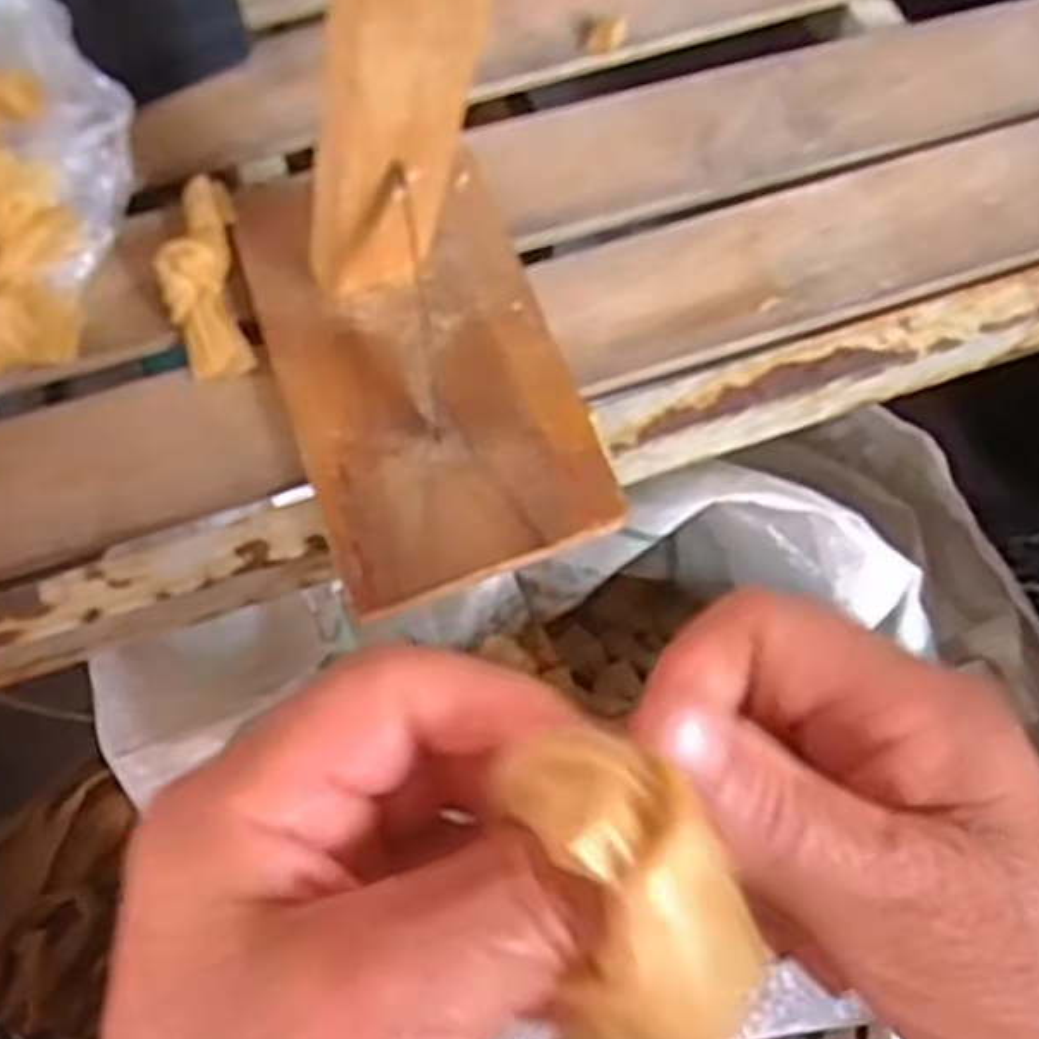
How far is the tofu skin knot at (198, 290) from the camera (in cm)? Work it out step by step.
Opposite edges: (193, 177), (223, 378)
True size: about 7.7 cm
Size in pixels = sqrt((223 - 193)^2 + (378 - 177)^2) = 203 px
Focal length: about 1160 px
Distance = focal length * true size / size in pixels = 1160 * 7.7 / 203 = 44.0 cm
